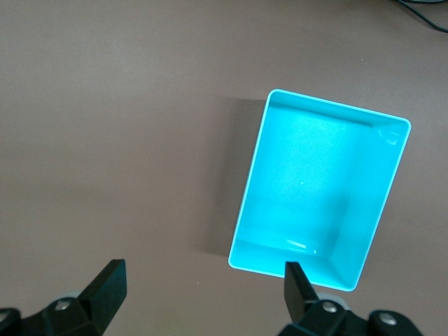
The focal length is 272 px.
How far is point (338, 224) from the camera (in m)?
0.575
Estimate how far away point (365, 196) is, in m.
0.519
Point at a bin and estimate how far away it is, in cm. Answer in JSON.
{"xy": [319, 181], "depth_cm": 56.0}
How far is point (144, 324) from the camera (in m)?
0.632
